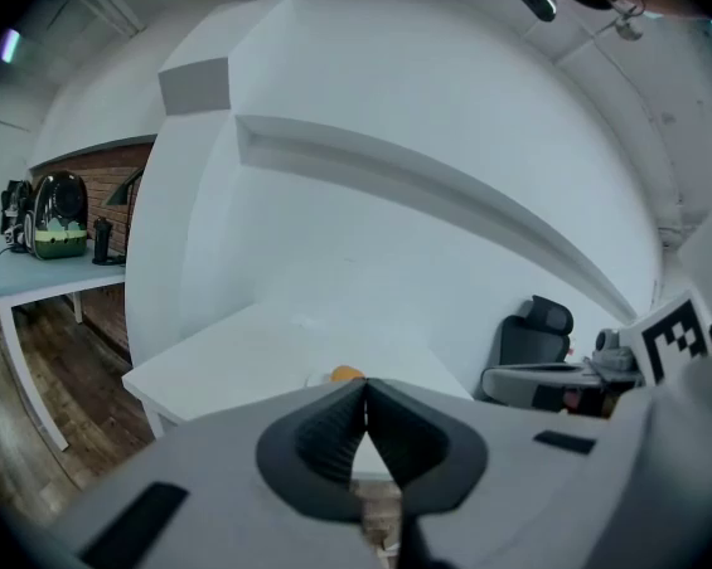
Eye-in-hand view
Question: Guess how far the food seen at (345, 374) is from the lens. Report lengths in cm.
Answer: Around 38 cm.

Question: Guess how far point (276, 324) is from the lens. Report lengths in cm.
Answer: Around 65 cm.

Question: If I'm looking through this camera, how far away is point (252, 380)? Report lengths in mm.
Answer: Around 354 mm.

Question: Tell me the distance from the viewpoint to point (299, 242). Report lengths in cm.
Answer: Around 74 cm.

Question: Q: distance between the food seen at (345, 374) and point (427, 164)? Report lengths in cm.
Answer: Around 74 cm.

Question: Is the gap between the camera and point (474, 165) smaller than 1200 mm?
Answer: Yes.

